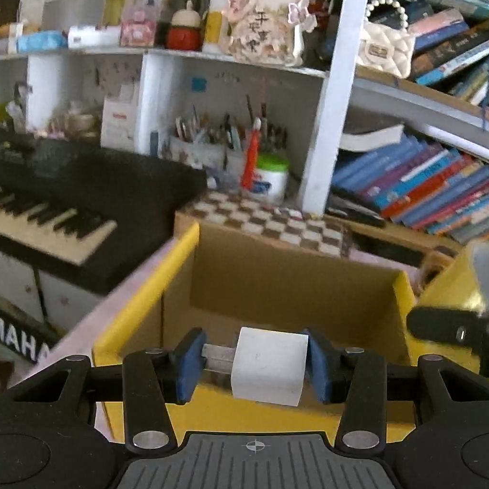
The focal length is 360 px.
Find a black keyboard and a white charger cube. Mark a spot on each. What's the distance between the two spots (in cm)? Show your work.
Black keyboard: at (81, 213), depth ~ 55.4 cm
White charger cube: at (270, 360), depth ~ 12.2 cm
Difference across the image ~ 31.8 cm
Depth difference = 55.4 - 12.2 = 43.2 cm
Straight-line distance = sqrt(difference across the image**2 + depth difference**2) = sqrt(31.8**2 + 43.2**2) = 53.6 cm
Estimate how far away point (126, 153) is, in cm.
71.1
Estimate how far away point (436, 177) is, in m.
0.640
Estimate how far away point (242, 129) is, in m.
0.818
